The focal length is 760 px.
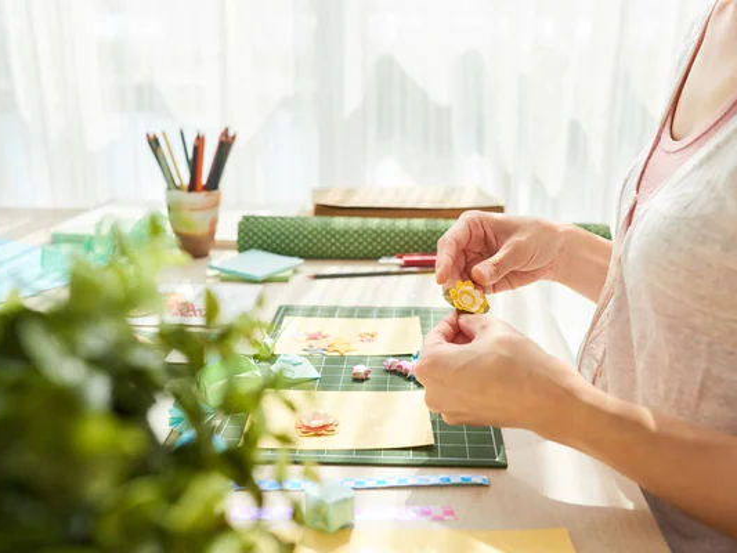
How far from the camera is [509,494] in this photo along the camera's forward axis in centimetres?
66

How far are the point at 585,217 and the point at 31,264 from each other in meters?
1.38

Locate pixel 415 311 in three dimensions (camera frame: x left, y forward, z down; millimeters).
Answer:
(-67, 1083, 50)

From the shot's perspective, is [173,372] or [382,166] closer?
[173,372]

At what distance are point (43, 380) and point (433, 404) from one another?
0.48m

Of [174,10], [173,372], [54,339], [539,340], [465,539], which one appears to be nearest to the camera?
[54,339]

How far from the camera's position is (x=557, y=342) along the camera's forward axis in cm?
100

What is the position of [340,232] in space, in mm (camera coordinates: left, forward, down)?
(48, 1316, -75)

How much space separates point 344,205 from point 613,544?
91 cm

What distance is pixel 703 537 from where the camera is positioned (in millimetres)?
708

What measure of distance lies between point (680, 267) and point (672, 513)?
0.24 metres

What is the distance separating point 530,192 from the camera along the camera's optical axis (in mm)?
1977

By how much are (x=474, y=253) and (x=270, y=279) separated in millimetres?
383

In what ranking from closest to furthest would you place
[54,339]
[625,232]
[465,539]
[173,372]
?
[54,339] < [173,372] < [465,539] < [625,232]

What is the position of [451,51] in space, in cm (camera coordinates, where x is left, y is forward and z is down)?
(-20, 187, -55)

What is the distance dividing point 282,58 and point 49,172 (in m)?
0.68

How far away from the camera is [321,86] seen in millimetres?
1897

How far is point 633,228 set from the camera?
2.54ft

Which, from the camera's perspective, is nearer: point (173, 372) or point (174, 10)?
point (173, 372)

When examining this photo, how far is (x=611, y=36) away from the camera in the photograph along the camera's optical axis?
183 centimetres

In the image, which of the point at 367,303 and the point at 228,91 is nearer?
the point at 367,303

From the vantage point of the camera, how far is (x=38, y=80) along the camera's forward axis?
192cm

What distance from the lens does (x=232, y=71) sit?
1875 mm
